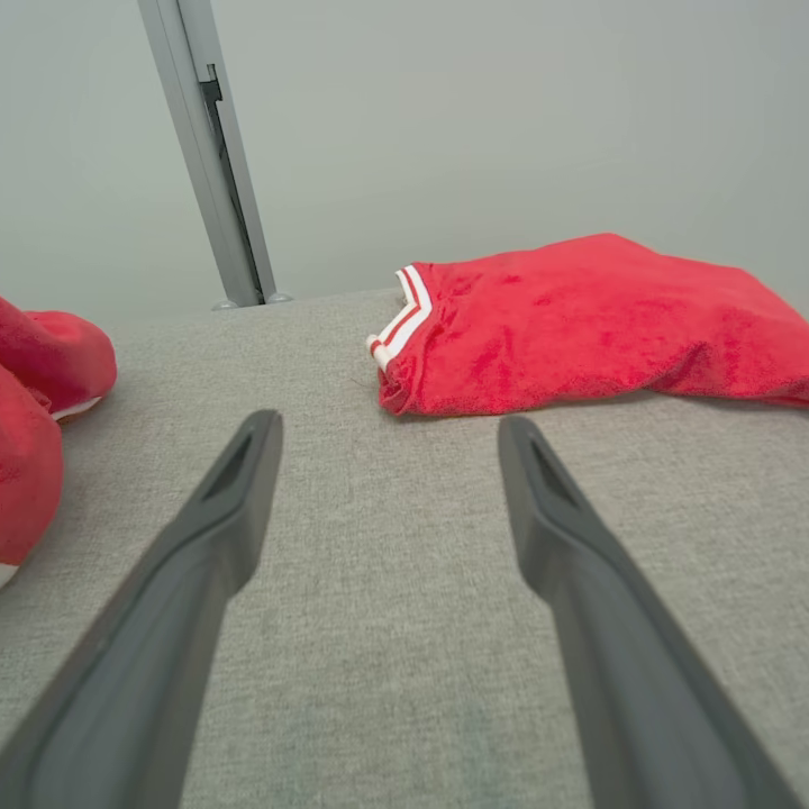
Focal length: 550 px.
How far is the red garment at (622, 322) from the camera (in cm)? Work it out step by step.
Actual span ≈ 20.4 cm
Edges: (385, 328), (801, 318)
Span in the image = sqrt((801 - 385)^2 + (328 - 318)^2) = 416 px
Distance from the camera = focal length * actual span / span in the image = 550 * 20.4 / 416 = 27.0 cm
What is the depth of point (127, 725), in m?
0.055
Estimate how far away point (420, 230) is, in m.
0.660
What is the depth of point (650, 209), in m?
0.660
